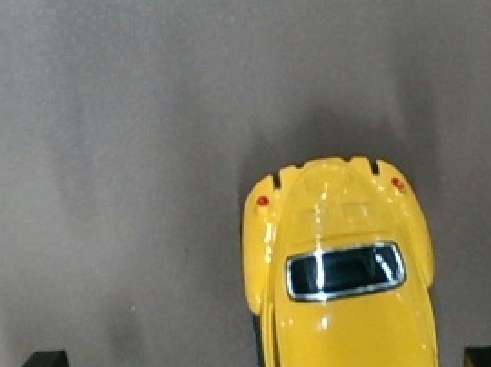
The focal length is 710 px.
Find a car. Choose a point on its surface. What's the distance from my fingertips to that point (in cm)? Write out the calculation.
Where the fingertips would meet: pixel (269, 362), depth ~ 16.4 cm
Car: pixel (337, 244), depth ~ 16.4 cm
Ahead = object depth - fingertip depth = 16.4 - 16.4 = 0.0 cm
Right of the fingertips ~ 1.6 cm
Down from the fingertips ~ -2.8 cm
Distance = sqrt(ahead**2 + right**2 + down**2) = sqrt(0.0**2 + 1.6**2 + (-2.8)**2) = 3.2 cm
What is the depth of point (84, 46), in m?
0.175
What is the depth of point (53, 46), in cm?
17.5
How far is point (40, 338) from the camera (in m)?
0.184
